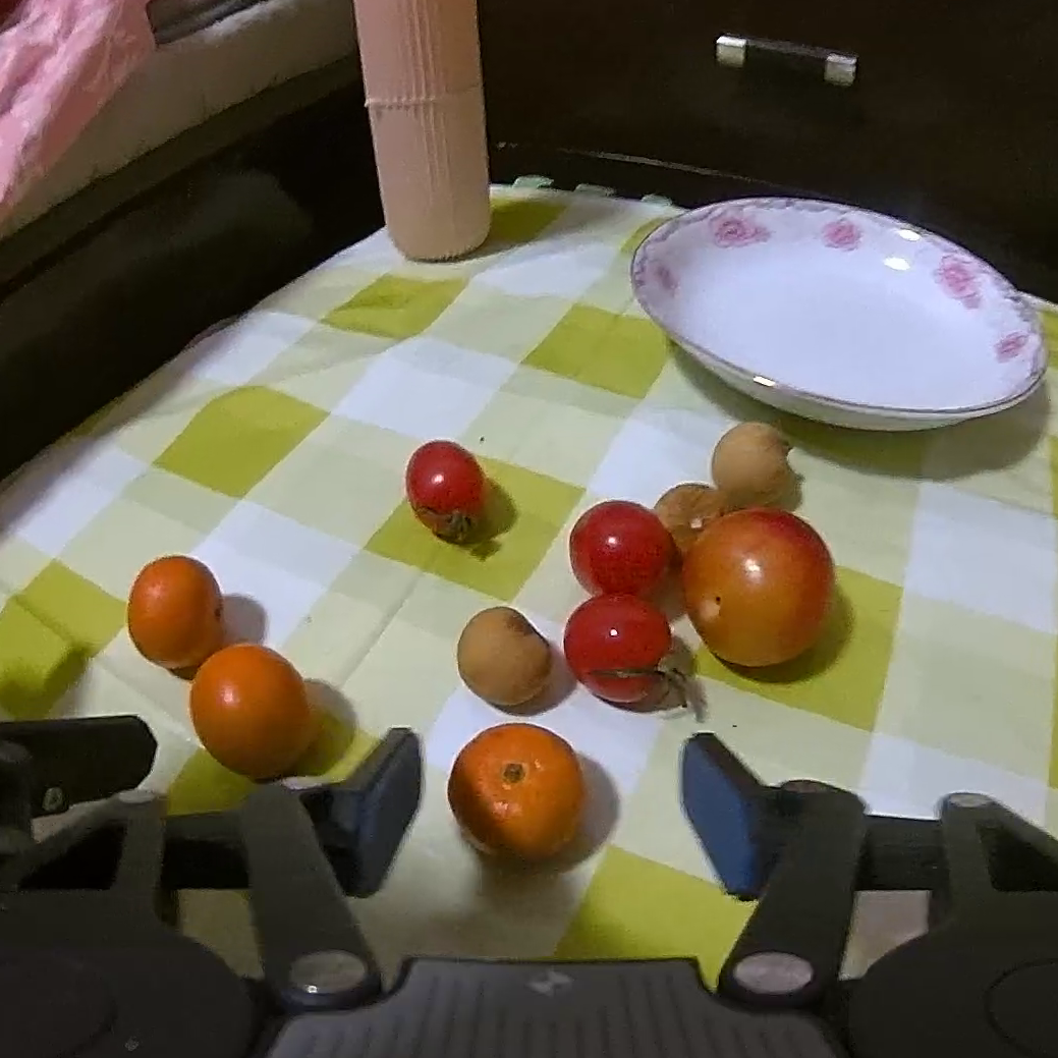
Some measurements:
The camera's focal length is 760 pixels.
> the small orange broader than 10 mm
Yes
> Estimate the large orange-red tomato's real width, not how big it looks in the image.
The width of the large orange-red tomato is 42 mm.
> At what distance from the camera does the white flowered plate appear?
The camera sees the white flowered plate at a depth of 277 mm.
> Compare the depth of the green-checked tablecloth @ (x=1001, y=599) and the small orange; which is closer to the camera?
Of the green-checked tablecloth and the small orange, nearest the camera position is the small orange.
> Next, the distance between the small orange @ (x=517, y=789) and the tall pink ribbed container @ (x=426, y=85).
Measured in 3D, the distance from the small orange to the tall pink ribbed container is 320 mm.
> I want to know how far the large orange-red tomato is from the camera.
Judging by eye, the large orange-red tomato is 191 mm from the camera.
